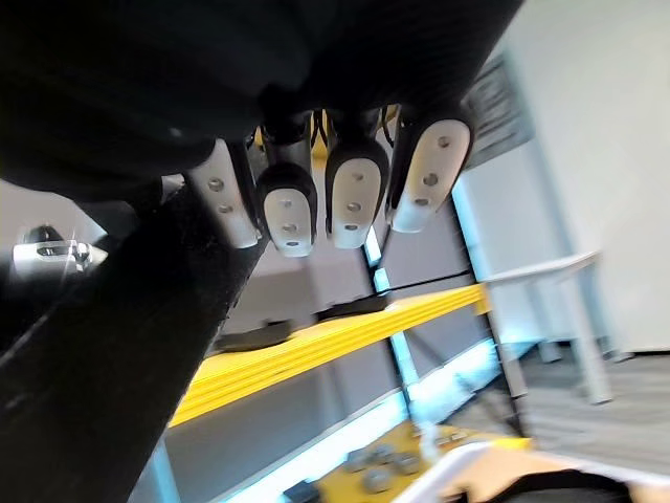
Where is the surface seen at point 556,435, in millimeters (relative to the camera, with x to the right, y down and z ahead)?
(989, 731, 1332)

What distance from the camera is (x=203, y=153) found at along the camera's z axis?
0.229 ft

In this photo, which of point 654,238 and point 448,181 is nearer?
point 448,181

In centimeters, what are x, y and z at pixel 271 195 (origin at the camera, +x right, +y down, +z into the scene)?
(-1.4, -1.9, 8.5)

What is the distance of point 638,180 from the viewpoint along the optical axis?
1.68m

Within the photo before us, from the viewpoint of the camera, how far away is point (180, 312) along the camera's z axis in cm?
11.3

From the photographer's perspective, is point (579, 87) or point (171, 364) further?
point (579, 87)

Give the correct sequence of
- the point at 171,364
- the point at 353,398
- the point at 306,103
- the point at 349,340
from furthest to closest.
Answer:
the point at 353,398
the point at 349,340
the point at 171,364
the point at 306,103

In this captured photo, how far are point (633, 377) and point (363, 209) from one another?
235.4 centimetres

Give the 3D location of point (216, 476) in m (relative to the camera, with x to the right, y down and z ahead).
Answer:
(-0.395, 0.770, 1.142)

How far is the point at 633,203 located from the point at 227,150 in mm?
2403

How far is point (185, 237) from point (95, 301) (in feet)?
0.12

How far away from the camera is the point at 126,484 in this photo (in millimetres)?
91

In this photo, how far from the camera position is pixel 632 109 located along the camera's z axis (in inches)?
64.11

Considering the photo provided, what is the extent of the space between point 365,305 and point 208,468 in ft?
2.79

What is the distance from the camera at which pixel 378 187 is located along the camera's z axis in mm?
85

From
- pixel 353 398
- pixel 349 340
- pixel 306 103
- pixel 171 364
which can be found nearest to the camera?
pixel 306 103

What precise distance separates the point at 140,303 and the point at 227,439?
128.6 centimetres

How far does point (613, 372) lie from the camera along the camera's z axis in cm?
177.5

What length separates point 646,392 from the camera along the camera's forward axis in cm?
146.9

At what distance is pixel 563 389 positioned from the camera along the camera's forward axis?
1.76m

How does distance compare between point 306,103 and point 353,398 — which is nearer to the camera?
point 306,103

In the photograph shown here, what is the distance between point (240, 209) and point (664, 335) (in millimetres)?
2523
